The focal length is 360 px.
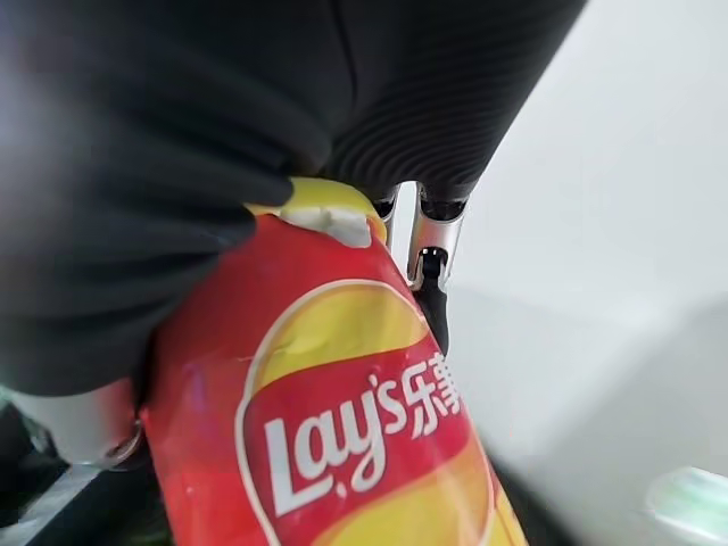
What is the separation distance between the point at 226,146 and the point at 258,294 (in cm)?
2.8

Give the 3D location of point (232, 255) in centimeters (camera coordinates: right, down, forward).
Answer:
(-2.3, -0.7, 7.2)

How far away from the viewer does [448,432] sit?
0.262ft

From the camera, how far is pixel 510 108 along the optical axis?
6.0 centimetres

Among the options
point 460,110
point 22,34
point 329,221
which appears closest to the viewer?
point 22,34

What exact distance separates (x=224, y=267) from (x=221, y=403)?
0.026 metres

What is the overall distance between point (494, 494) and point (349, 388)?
48 mm

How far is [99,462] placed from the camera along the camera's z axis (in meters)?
0.088

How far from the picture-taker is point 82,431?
7.6 centimetres

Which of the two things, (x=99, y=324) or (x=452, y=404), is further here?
(x=452, y=404)

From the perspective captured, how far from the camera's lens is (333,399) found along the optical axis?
68mm

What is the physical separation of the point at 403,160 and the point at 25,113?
2.37 inches

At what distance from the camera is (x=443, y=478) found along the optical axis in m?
0.074

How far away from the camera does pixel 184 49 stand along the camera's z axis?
0.136ft

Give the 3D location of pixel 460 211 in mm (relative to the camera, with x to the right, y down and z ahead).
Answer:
(37, -26, 117)

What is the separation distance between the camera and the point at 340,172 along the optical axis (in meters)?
0.078

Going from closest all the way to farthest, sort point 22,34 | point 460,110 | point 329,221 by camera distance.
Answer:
1. point 22,34
2. point 460,110
3. point 329,221

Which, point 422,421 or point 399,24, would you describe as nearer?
point 399,24

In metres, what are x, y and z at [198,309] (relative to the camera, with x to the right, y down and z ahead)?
(-0.028, 0.003, 0.069)

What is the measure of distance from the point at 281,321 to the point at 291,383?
0.012 m

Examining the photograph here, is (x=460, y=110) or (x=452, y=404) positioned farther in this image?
(x=452, y=404)

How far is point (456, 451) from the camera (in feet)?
0.261
